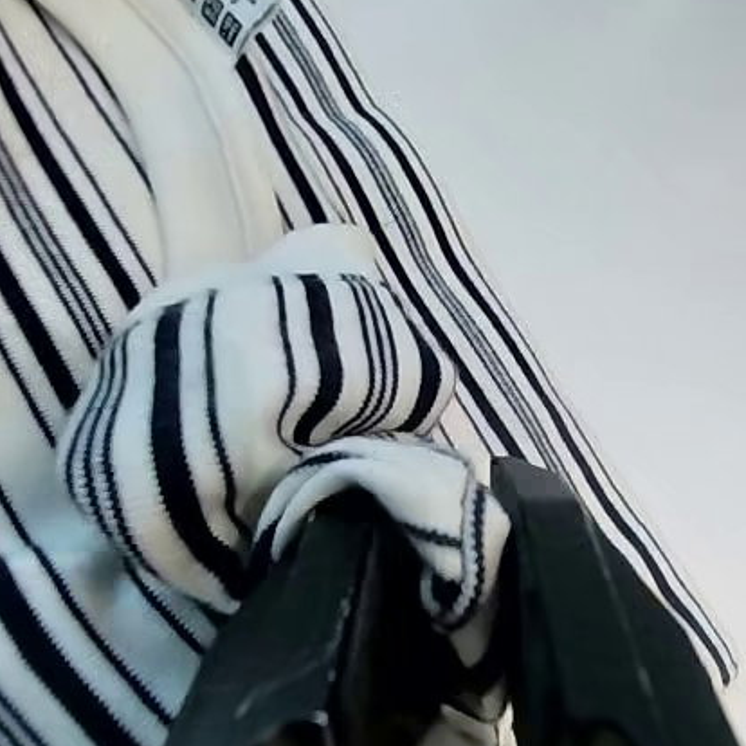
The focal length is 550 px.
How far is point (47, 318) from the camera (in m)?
0.10
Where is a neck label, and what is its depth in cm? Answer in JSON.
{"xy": [244, 2], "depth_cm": 16.0}
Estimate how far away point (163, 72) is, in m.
0.14
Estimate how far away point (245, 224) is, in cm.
13.3
